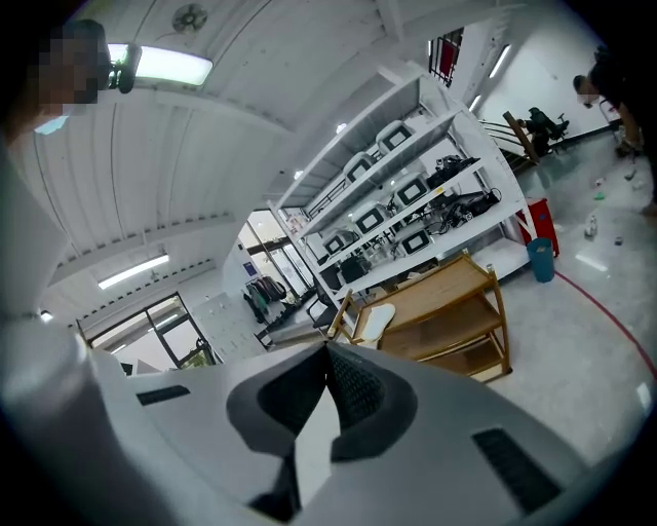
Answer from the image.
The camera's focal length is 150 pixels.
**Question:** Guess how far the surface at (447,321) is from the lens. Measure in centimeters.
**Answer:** About 64.8cm.

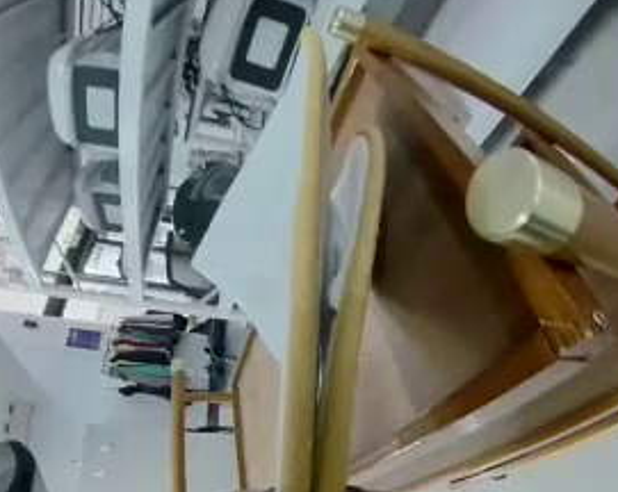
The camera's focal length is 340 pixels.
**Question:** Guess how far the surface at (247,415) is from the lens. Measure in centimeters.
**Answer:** About 55.6cm.

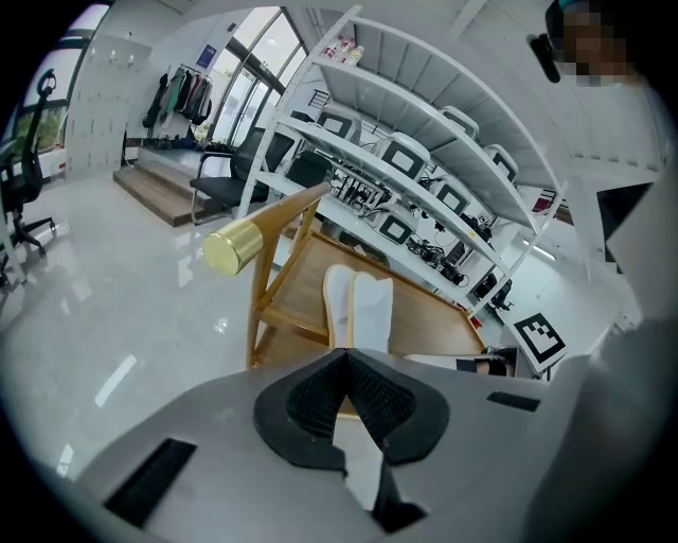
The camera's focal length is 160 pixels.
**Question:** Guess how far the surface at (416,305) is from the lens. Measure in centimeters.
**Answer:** About 42.0cm.

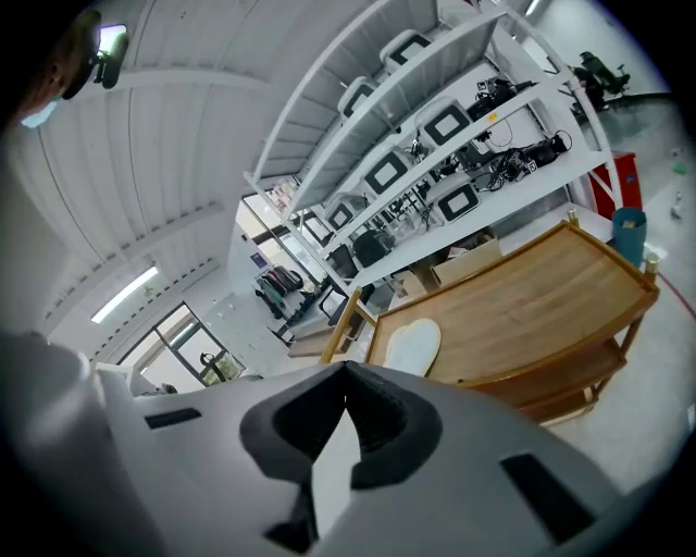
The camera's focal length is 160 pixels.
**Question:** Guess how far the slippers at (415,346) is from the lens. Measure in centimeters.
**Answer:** About 32.8cm.

